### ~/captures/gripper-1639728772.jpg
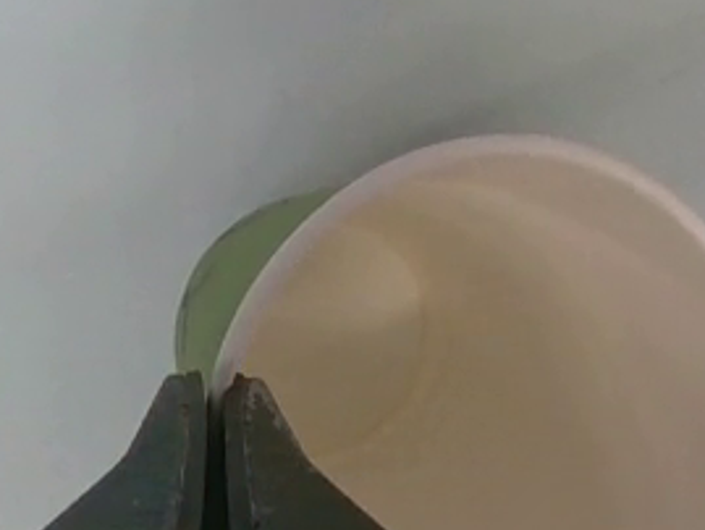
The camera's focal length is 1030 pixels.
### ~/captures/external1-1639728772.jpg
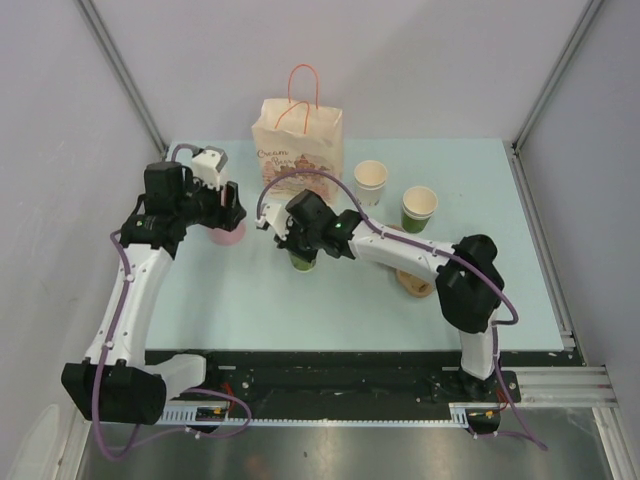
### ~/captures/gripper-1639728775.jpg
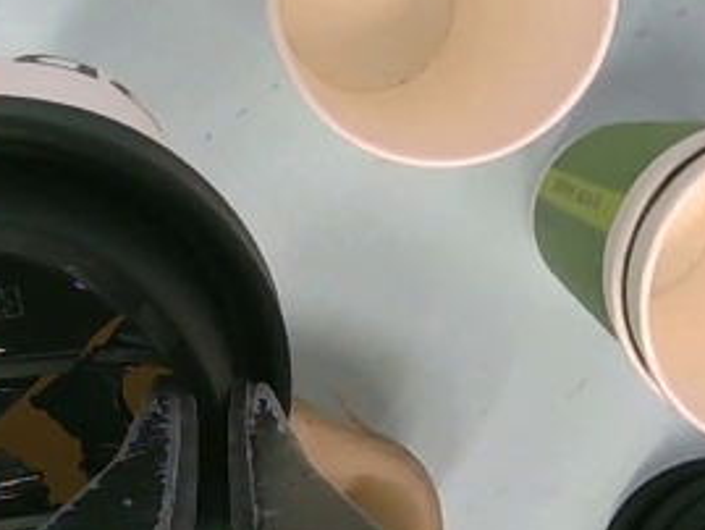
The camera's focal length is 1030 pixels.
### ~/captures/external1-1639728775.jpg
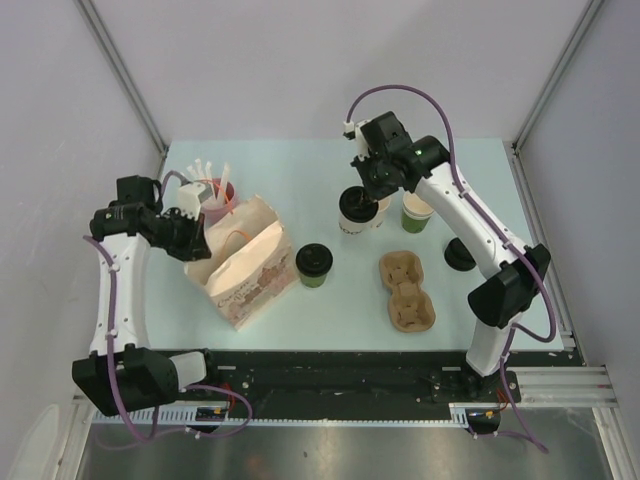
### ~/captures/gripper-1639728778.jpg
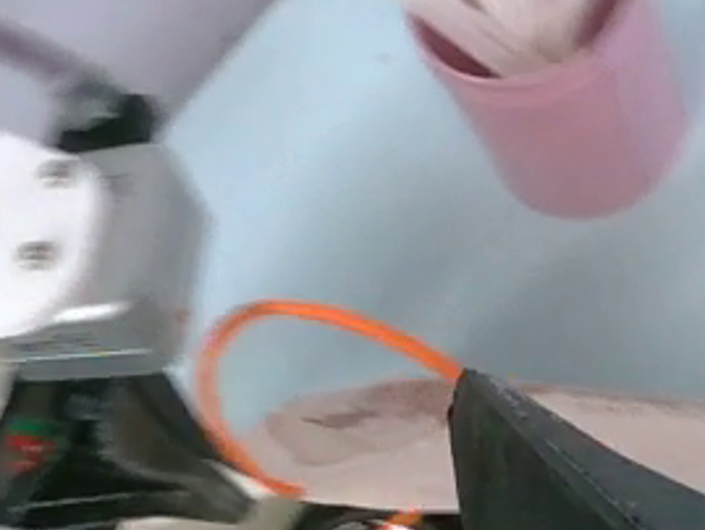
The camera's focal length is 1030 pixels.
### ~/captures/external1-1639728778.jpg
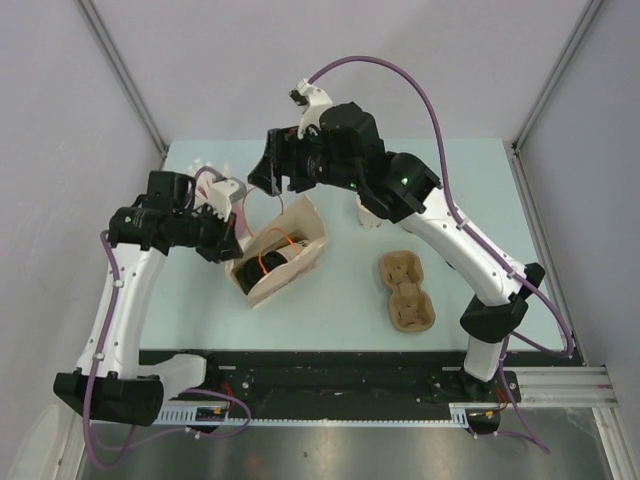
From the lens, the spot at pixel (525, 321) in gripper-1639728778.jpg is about 57.9 cm away.
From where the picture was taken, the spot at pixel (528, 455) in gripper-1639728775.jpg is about 41.8 cm away.
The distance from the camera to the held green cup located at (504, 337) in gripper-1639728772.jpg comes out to 21.4 cm.
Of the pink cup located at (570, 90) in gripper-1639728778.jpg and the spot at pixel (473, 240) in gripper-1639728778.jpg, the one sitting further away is the spot at pixel (473, 240) in gripper-1639728778.jpg.
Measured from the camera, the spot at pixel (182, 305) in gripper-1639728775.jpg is 13.5 cm away.
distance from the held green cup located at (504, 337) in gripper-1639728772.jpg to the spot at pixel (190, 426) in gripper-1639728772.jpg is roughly 10.9 cm
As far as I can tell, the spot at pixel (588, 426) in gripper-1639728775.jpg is 42.0 cm from the camera.
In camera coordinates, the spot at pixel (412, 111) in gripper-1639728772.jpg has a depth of 27.2 cm.
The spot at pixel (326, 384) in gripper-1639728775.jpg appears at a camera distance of 39.7 cm.
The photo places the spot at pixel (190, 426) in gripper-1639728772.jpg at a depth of 11.7 cm.
